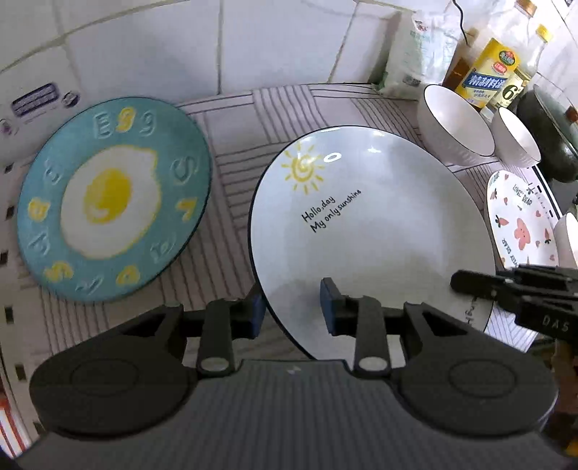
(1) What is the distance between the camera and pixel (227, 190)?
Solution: Approx. 225 mm.
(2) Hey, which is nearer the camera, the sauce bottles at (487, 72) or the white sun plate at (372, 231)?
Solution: The white sun plate.
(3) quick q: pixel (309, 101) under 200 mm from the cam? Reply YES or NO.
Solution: NO.
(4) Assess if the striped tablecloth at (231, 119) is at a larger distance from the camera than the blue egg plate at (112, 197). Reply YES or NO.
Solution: YES.
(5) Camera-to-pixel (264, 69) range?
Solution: Approx. 281 mm.
